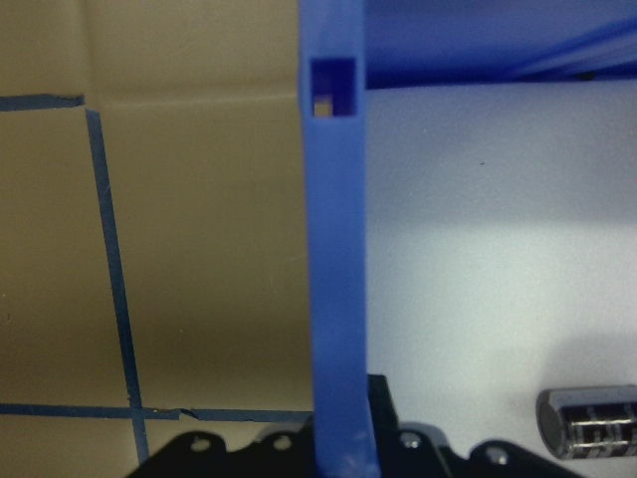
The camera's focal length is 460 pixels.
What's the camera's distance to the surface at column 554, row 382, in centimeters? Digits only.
31.3

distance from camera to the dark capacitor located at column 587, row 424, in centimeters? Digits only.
28.9

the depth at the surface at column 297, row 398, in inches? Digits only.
13.6

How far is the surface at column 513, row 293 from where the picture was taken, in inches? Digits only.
11.8

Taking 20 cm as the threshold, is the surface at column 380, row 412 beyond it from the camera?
No

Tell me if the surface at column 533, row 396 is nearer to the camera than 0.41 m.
Yes

